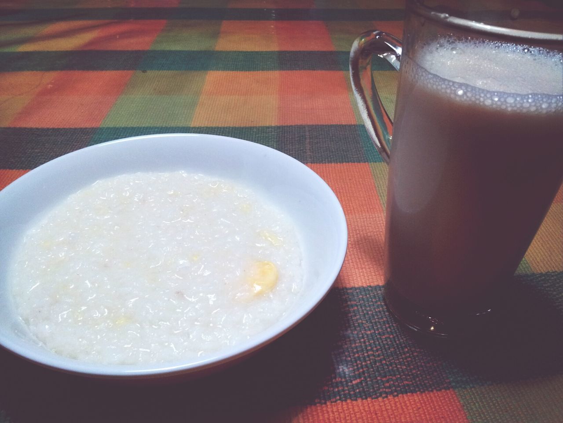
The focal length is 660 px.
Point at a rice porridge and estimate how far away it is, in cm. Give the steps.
Location: (156, 268)
Edges: (12, 286), (301, 253)
Size in pixels = √((301 − 12)² + (286 − 253)²) = 291 px
True size ≈ 13.9 cm
Depth = focal length × true size / size in pixels = 660 × 13.9 / 291 = 31.5 cm
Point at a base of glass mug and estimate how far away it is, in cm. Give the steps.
Location: (433, 319)
Edges: (385, 304), (481, 330)
Size in pixels = √((481 − 385)² + (330 − 304)²) = 99 px
True size ≈ 4.8 cm
Depth = focal length × true size / size in pixels = 660 × 4.8 / 99 = 32.0 cm
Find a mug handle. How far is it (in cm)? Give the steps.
Location: (367, 84)
Edges: (371, 31), (385, 162)
Size in pixels = √((385 − 371)² + (162 − 31)²) = 132 px
True size ≈ 6.8 cm
Depth = focal length × true size / size in pixels = 660 × 6.8 / 132 = 34.0 cm
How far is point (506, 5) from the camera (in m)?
0.329
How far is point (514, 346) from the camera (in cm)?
30.4
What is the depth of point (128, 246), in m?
0.327
